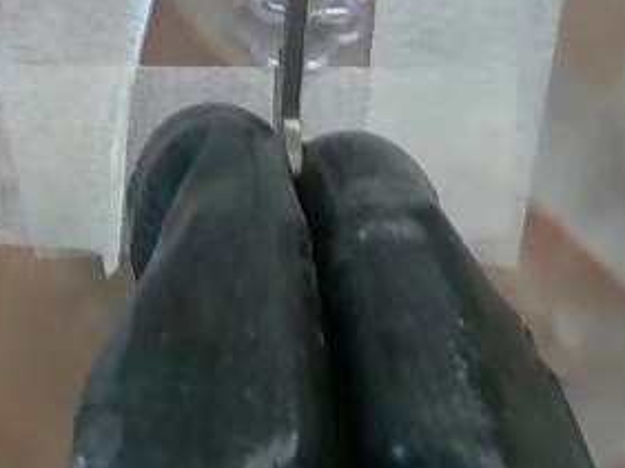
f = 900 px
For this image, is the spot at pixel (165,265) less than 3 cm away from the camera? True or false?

false

